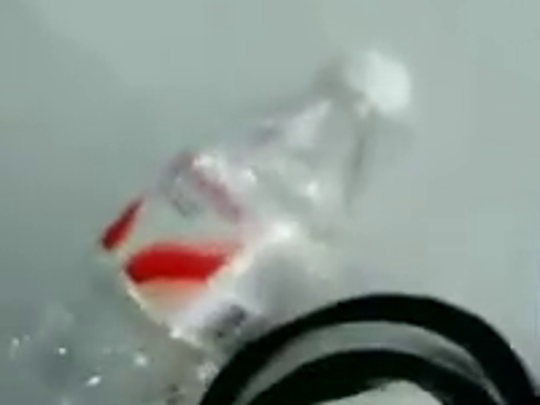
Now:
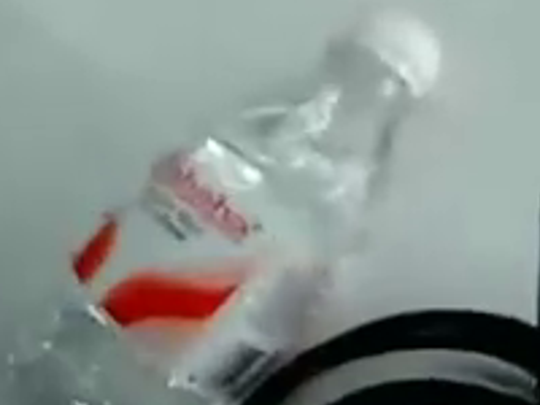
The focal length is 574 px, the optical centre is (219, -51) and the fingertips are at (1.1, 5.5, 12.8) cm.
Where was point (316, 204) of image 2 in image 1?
[299, 197]
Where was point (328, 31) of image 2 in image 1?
[319, 59]
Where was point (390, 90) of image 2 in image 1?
[364, 111]
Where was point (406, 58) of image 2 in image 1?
[376, 88]
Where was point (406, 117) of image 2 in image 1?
[377, 134]
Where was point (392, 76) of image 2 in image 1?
[365, 100]
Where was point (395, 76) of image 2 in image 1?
[367, 101]
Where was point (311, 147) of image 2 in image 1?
[294, 155]
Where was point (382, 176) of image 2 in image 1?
[357, 185]
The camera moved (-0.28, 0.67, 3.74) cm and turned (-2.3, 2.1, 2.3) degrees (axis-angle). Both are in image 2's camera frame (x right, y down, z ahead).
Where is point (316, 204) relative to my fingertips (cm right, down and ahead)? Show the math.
Match in image 1: (299, 197)
Lens distortion: large, but it has little effect on this depth
With the camera's turn undone = (299, 197) rotated by (2.3, -2.1, -2.3) degrees = (286, 166)
Shift in y = 166 - 204 = -38 px
Pixels from centre = 166 - (-51) = 217 px
Depth = (focal length × move down - pixels from centre × move ahead) / shift = (574 × 0.67 - 217 × 3.74) / (-38) = (384.58 - 811.58) / (-38) = -427 / (-38) = 11.2 cm
Right of the camera ≈ 2.1 cm
Down from the camera ≈ 5.4 cm
Offset = (right, down, depth) - fingertips = (2.1, 5.4, 11.2) - (1.1, 5.5, 12.8) = (1.0, -0.1, -1.6) cm
Would the fingertips close on that exact spot? yes
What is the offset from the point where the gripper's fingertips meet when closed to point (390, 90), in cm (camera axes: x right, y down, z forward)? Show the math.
Match in image 1: (364, 111)
Lens distortion: large, but it has little effect on this depth
With the camera's turn undone = (364, 111) rotated by (2.3, -2.1, -2.3) degrees = (346, 80)
Shift in x = 346 - 390 = -44 px
Pixels from centre = 346 - 219 = 127 px
Depth = (focal length × move right - pixels from centre × move ahead) / shift = (574 × (-0.28) - 127 × 3.74) / (-44) = (-160.72 - 474.98) / (-44) = -635.7 / (-44) = 14.4 cm
Right of the camera ≈ 4.6 cm
Down from the camera ≈ 3.8 cm
Offset = (right, down, depth) - fingertips = (4.6, 3.8, 14.4) - (1.1, 5.5, 12.8) = (3.5, -1.7, 1.6) cm
Would the fingertips close on that exact spot? no
